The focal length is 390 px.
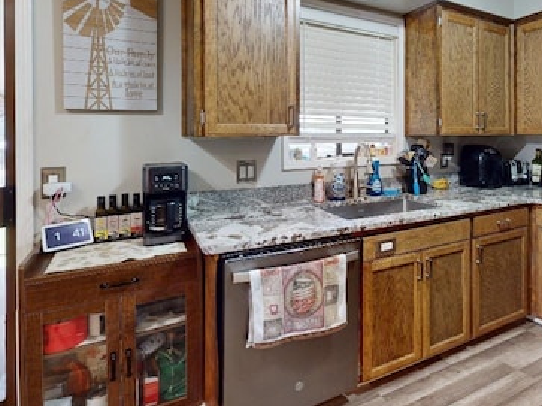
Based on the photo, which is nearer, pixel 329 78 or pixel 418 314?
pixel 418 314

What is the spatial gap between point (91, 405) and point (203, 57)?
1578 millimetres

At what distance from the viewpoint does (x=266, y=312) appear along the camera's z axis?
165 centimetres

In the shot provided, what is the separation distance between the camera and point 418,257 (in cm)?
203

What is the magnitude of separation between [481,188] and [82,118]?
8.74 feet

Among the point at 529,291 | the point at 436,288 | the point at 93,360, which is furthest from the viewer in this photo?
the point at 529,291

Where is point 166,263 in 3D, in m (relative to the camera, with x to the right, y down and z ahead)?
(-0.43, 0.26, 1.78)

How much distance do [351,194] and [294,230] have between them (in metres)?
0.99

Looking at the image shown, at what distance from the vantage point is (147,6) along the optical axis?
208 cm

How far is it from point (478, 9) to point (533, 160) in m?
1.28

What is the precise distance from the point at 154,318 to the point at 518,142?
3.13 meters

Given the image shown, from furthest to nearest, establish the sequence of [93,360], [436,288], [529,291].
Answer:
[529,291] → [436,288] → [93,360]

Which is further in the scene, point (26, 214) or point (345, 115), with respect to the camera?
point (345, 115)

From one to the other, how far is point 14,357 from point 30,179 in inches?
34.5

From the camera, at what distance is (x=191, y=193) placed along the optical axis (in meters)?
2.26

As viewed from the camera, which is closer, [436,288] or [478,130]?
[436,288]

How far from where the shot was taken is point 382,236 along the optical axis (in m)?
1.92

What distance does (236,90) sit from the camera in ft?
6.35

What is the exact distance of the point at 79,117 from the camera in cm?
206

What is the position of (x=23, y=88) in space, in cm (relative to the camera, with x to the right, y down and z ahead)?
(-110, -52, 194)

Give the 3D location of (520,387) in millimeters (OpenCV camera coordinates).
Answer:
(1317, 970, 1943)

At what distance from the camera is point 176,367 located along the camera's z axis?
6.17ft

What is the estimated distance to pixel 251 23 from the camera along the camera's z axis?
6.34ft
